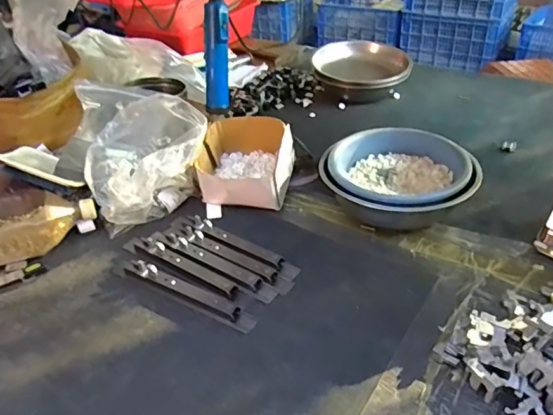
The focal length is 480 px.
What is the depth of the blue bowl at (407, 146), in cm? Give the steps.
Endpoints: (327, 166), (472, 166)
Real size ~ 21.7 cm
Size in the image = 472 - 327 = 145 px
Depth = focal length * real size / size in the image = 480 * 21.7 / 145 = 71.8 cm
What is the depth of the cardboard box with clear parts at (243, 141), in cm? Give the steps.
Endpoints: (193, 163), (293, 163)
Real size ~ 15.9 cm
Size in the image = 293 - 193 = 100 px
Depth = focal length * real size / size in the image = 480 * 15.9 / 100 = 76.3 cm
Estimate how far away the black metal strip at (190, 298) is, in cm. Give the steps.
Endpoints: (122, 263), (255, 325)
Real size ~ 18.0 cm
Size in the image = sqrt((255 - 122)**2 + (325 - 263)**2) = 147 px
Depth = focal length * real size / size in the image = 480 * 18.0 / 147 = 58.8 cm
